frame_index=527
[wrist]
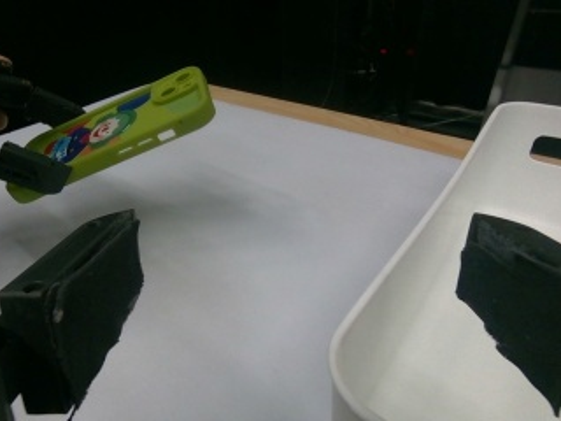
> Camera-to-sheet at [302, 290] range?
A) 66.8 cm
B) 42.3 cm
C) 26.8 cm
C
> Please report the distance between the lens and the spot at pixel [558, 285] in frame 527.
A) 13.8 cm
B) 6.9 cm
B
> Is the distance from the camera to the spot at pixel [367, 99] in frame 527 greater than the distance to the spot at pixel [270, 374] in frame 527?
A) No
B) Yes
B
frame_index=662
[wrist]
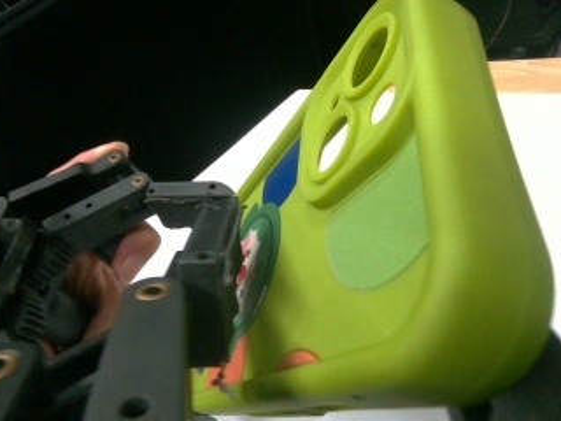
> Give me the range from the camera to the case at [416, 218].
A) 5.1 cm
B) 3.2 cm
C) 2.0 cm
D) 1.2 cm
A
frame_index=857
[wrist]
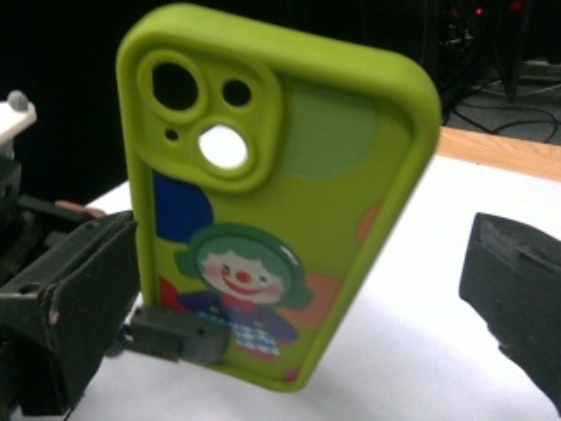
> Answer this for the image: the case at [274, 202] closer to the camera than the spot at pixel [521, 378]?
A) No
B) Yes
B
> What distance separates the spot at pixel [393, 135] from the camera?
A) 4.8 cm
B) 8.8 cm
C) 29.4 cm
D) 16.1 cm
B
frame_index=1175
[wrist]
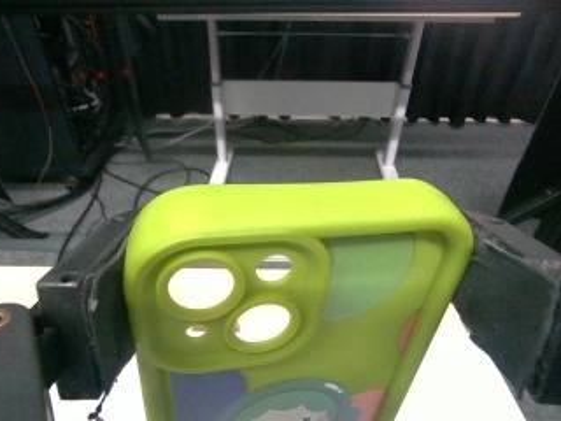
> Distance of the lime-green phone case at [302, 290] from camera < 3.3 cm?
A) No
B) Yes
A
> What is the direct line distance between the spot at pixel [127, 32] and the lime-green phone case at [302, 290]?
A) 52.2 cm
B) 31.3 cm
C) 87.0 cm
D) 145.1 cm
D
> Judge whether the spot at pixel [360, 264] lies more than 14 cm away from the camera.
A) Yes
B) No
B
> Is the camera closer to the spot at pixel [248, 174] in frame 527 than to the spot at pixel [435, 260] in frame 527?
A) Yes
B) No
B
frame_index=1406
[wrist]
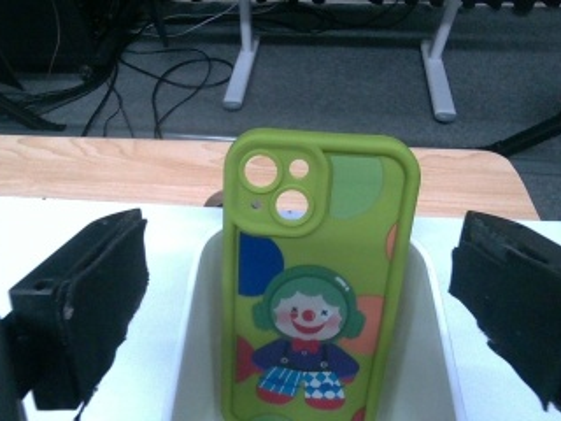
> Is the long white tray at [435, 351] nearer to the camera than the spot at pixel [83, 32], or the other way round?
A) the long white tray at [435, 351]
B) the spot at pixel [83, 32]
A
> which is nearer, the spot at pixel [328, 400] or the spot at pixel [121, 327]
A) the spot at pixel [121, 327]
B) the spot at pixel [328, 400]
A
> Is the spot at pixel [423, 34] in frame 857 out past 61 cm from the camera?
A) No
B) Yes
B
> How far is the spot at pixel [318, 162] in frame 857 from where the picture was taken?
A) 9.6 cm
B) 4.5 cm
A
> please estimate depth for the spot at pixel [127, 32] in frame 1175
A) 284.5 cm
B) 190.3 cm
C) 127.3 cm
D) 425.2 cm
C
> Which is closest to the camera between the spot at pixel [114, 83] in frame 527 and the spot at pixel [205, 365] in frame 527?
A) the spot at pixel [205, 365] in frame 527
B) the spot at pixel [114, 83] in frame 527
A
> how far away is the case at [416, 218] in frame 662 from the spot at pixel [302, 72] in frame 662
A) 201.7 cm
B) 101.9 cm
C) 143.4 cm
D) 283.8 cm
C
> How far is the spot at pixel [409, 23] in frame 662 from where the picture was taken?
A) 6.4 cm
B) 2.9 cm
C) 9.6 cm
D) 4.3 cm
A
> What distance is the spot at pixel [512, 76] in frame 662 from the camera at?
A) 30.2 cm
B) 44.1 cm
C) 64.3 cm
B
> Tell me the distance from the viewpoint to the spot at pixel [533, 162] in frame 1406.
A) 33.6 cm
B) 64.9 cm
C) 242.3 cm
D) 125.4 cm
D
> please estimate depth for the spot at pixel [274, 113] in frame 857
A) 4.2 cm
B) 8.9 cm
B
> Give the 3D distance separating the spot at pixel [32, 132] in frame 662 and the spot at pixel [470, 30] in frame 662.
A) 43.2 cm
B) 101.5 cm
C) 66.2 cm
B
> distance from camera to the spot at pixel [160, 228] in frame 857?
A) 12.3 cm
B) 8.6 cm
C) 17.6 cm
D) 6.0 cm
A
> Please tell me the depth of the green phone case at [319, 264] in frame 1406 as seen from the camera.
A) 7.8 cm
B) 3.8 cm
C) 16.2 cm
C
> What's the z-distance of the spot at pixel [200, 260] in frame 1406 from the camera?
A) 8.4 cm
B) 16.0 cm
B
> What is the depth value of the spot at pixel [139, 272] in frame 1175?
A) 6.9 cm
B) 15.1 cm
A
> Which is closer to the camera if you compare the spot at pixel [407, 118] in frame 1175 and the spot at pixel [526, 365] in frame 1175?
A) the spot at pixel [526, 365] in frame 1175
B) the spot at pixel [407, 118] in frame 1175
A
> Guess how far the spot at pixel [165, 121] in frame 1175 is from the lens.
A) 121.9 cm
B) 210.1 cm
B
